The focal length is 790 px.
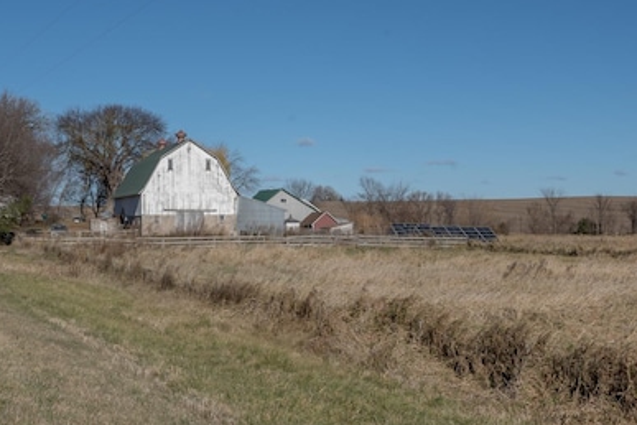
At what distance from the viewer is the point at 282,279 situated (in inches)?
990

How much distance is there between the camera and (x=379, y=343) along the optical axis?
46.7ft

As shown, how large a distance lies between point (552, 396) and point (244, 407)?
180 inches

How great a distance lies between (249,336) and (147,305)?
17.8ft

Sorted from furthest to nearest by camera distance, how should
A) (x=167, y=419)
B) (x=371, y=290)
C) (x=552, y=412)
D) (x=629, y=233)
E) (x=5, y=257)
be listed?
(x=629, y=233) > (x=5, y=257) > (x=371, y=290) > (x=552, y=412) > (x=167, y=419)

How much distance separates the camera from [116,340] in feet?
47.5

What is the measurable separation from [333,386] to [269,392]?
1.13 m

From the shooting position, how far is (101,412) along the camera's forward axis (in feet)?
27.0

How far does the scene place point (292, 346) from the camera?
1518 centimetres

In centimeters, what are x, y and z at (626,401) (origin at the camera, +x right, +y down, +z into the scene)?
(407, 251, 1067)

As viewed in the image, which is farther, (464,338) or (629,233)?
(629,233)

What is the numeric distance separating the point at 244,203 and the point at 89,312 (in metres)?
49.7

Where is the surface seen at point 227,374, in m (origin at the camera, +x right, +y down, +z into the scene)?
(-1.37, 2.46, 11.80)

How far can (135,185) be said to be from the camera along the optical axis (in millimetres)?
64772

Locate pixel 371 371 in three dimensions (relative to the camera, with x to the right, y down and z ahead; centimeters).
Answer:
(85, 259, 1283)

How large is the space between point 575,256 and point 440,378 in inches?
1324

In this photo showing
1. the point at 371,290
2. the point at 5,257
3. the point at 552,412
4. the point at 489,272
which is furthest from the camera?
the point at 5,257

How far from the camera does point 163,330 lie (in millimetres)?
16222

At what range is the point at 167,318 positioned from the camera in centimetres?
1780

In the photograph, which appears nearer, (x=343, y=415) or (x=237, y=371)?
(x=343, y=415)

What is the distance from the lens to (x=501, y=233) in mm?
79894

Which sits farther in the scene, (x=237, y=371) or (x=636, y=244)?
(x=636, y=244)

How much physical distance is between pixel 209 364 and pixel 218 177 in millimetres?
53949
